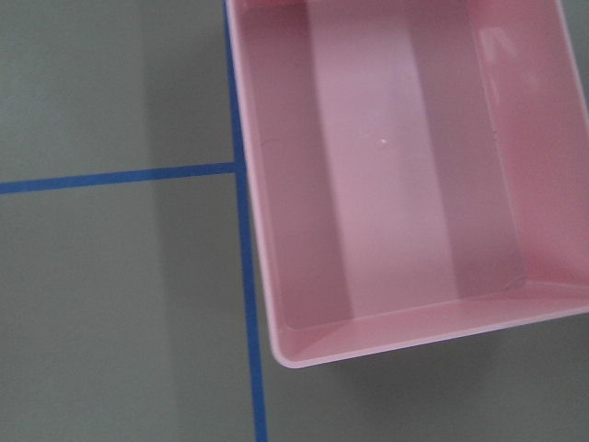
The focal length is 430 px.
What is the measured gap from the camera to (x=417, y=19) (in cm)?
40.4

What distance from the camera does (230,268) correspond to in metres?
0.37

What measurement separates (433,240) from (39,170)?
0.35 meters

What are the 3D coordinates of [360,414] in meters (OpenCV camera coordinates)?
(0.055, 0.161, 0.361)

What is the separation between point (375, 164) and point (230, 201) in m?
0.13

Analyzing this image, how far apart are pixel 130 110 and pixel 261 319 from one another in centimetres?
21.9

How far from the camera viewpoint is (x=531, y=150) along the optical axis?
0.36m

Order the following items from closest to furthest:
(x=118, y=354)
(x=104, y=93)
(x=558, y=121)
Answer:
(x=558, y=121) → (x=118, y=354) → (x=104, y=93)

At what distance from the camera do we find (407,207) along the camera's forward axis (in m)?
0.38

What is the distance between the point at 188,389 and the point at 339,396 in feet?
0.41

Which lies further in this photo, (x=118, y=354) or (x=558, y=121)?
(x=118, y=354)

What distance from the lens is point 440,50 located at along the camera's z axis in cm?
40.2

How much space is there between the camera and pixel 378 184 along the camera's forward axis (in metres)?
0.38

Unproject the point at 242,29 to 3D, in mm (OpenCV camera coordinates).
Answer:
(-48, -178, 394)

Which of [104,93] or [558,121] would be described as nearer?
[558,121]

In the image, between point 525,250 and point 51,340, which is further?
point 525,250

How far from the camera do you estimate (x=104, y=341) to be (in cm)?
35.6

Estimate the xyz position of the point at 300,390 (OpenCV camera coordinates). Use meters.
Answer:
(0.005, 0.141, 0.361)

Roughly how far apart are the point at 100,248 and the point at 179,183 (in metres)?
0.09

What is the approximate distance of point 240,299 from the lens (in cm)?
36.7

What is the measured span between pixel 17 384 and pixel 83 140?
0.21 meters

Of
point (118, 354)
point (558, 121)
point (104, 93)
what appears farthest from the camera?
point (104, 93)

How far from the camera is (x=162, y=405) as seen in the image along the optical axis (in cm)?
35.2
